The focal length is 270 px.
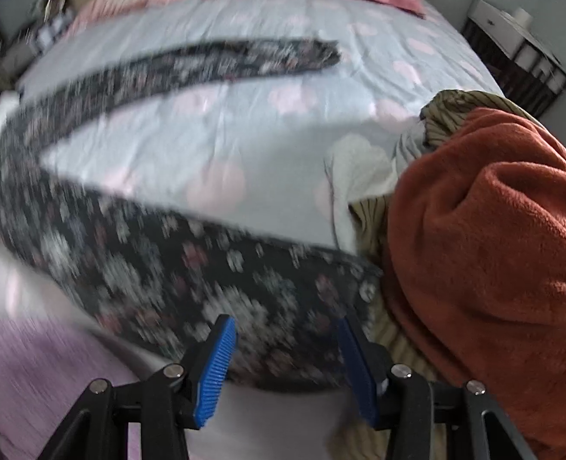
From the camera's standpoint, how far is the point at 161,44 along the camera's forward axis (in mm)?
473

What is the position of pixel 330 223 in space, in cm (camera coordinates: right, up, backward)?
(5.3, 0.8, -29.7)

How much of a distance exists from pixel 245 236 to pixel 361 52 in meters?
0.46

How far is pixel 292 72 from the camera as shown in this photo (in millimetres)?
402

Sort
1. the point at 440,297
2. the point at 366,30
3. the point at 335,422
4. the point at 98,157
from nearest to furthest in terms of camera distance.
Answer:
the point at 440,297 → the point at 335,422 → the point at 98,157 → the point at 366,30

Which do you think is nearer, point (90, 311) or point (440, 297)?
point (440, 297)

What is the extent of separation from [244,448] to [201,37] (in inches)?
29.38

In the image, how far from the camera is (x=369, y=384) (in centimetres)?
6.9

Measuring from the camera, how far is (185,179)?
1.049ft

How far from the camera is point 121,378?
0.19 meters

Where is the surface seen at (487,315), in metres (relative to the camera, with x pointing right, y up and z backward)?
(0.130, -0.051, -0.124)

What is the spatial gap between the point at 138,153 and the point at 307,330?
33.7cm

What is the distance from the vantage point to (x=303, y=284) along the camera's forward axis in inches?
10.41

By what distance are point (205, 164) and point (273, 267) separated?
0.16 metres

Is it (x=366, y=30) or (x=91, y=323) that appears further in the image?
(x=366, y=30)

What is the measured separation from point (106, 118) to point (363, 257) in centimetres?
49.1

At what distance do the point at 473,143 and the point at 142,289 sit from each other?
0.35 m

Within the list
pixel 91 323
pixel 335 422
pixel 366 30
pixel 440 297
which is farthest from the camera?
pixel 366 30

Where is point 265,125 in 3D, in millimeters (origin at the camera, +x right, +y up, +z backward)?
(-25, 148, -353)

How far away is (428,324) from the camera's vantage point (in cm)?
16.9

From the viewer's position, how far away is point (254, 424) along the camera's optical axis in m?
0.22

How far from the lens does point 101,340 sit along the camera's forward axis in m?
0.24

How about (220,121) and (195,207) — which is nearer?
(195,207)
